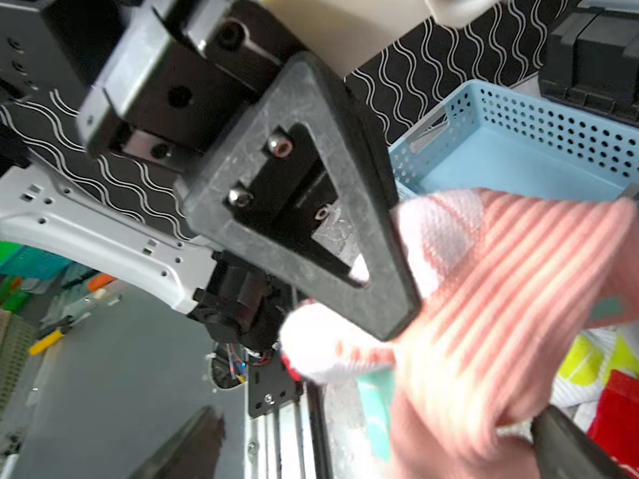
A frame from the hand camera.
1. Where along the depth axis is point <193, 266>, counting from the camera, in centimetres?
43.0 cm
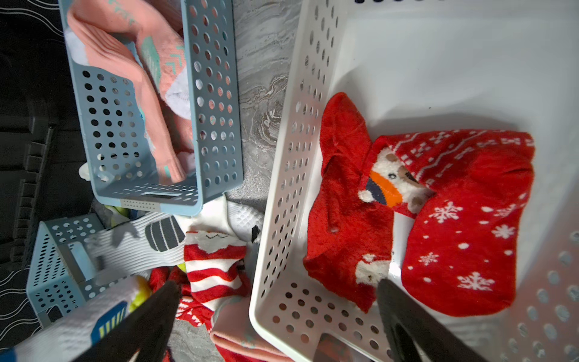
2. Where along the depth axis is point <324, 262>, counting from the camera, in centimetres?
22.5 cm
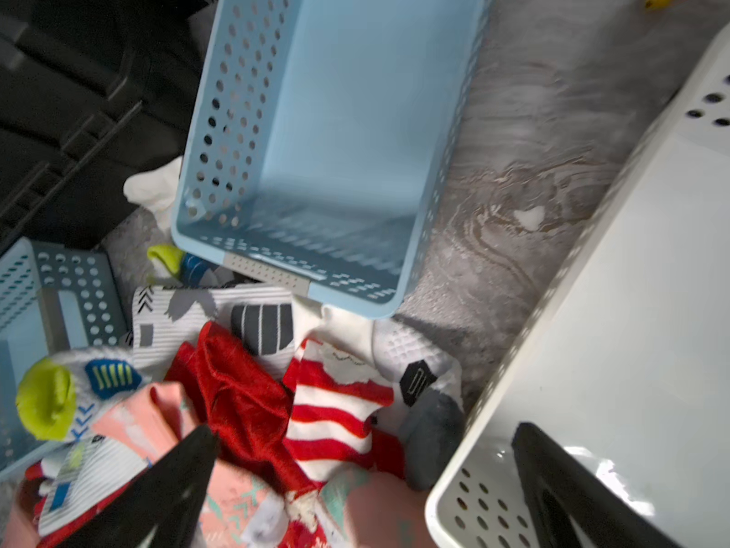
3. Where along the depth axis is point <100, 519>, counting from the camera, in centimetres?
6.3 cm
